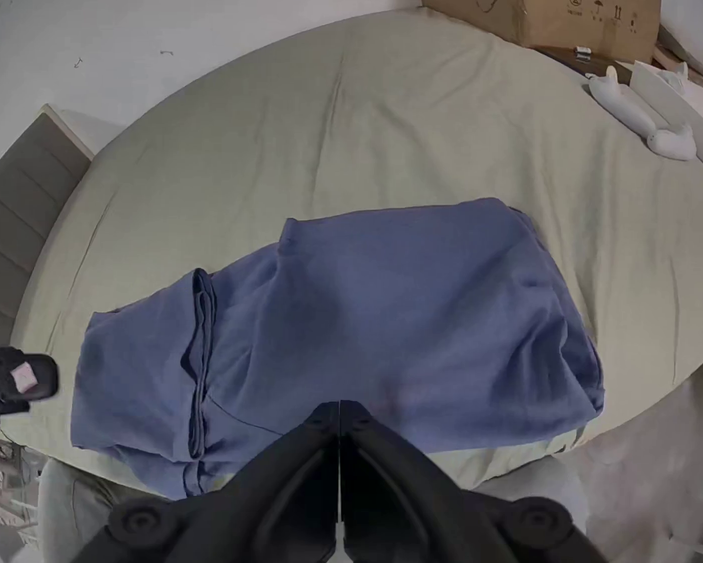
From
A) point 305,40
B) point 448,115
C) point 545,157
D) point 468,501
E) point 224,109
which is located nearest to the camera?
point 468,501

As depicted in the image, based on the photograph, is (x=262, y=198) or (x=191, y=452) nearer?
(x=191, y=452)

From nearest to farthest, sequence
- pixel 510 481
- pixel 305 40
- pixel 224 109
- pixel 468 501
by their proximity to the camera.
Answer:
1. pixel 468 501
2. pixel 510 481
3. pixel 224 109
4. pixel 305 40

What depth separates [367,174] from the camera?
0.263m

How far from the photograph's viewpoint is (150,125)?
0.640 m

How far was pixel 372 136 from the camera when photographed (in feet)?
0.959

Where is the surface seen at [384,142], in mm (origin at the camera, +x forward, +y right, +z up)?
(282, 37, 150)

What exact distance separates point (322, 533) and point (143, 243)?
0.392 m

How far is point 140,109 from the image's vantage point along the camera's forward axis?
0.797 m

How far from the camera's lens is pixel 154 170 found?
1.394ft

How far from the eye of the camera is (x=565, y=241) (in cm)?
18.5

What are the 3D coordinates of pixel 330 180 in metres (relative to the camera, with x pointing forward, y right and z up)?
(0.271, -0.020, 0.101)

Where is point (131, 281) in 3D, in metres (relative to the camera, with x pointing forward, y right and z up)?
(0.287, -0.275, 0.001)

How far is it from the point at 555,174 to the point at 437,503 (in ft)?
0.944

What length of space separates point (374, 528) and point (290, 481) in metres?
0.034

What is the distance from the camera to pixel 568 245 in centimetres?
18.3

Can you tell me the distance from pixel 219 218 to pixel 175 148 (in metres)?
0.313

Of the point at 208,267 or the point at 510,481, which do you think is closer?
the point at 510,481

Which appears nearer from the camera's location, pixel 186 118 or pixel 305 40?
pixel 186 118

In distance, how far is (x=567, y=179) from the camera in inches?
8.33

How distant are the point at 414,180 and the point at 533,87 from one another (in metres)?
0.283

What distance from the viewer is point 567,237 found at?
0.186 m

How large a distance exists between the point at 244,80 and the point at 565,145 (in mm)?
664
